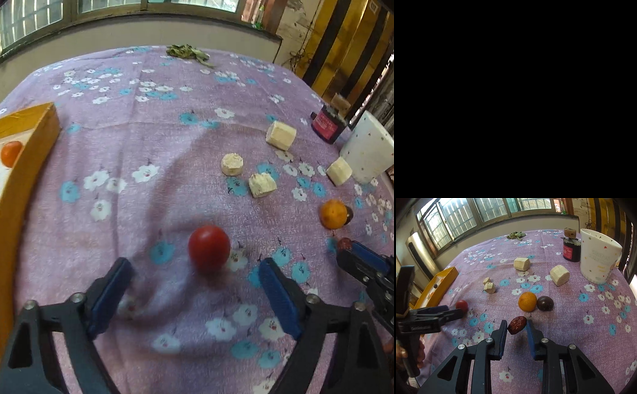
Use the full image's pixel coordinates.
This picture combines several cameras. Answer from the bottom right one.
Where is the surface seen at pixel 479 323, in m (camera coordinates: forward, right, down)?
(0.163, -0.068, 0.048)

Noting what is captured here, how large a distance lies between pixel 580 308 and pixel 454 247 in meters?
1.862

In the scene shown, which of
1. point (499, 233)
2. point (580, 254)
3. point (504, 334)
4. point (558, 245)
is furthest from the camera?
point (499, 233)

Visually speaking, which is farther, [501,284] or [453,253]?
[453,253]

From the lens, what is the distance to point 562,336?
114mm

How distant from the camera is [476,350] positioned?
0.060 meters

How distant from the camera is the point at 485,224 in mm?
1009

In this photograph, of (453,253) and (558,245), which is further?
(453,253)

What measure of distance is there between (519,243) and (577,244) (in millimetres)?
269

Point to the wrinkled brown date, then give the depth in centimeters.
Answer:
(517,325), 11.9 centimeters

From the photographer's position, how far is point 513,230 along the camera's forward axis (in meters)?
0.993

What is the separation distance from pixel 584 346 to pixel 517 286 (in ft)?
0.560

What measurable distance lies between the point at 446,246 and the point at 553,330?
2145mm

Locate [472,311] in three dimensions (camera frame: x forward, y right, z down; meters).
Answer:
(0.186, -0.095, 0.028)

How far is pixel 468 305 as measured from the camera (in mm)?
200

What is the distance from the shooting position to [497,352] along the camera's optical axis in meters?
0.064

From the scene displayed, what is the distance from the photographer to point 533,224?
88.8 cm

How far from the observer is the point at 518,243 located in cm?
37.2
